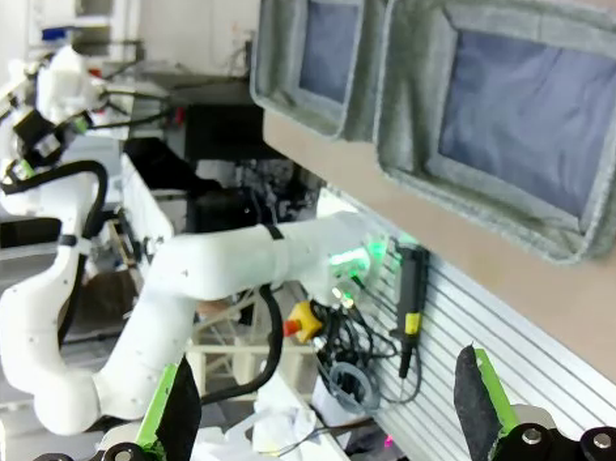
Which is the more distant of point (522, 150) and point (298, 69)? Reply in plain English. Of point (522, 150) and point (298, 69), the more distant from the viewpoint is point (298, 69).
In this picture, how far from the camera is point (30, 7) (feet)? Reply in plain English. Along the camera's viewing axis, point (30, 7) is 15.3 feet out.
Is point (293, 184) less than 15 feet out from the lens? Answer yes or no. yes
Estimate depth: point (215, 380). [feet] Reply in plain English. From the lens, point (215, 380) is about 8.4 feet away.
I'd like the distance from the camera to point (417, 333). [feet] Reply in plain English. Point (417, 333) lies at roughly 2.8 feet from the camera.
